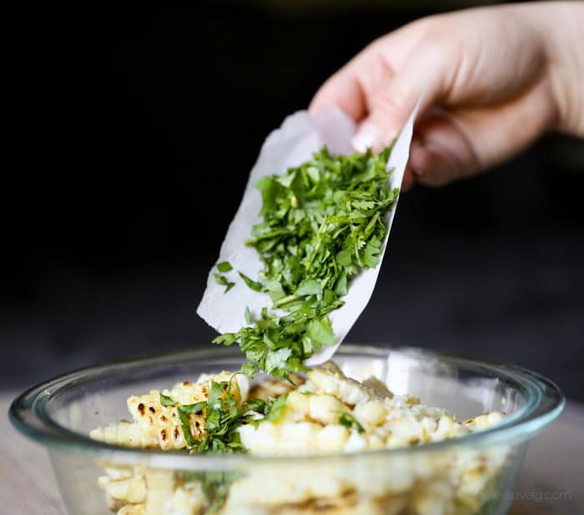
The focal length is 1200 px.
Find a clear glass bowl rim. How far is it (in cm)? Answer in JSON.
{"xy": [72, 440], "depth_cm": 46.6}
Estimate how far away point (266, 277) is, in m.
0.61
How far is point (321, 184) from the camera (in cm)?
63.4
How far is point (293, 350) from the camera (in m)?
0.55
